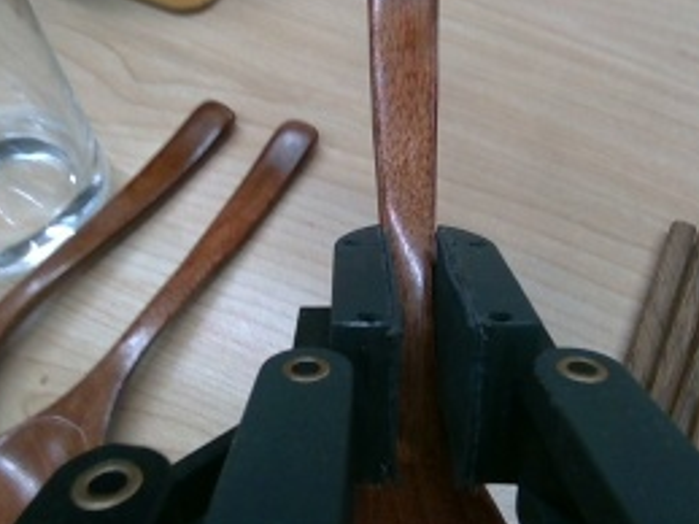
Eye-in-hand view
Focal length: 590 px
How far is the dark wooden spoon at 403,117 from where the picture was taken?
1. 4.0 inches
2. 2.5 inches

1

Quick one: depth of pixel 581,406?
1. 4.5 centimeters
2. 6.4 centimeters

2

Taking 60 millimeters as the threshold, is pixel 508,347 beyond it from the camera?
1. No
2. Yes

2

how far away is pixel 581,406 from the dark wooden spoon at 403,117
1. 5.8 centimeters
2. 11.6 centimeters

1

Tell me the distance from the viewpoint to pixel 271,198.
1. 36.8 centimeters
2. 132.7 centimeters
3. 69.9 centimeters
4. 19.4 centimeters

4

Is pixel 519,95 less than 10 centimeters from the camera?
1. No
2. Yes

1

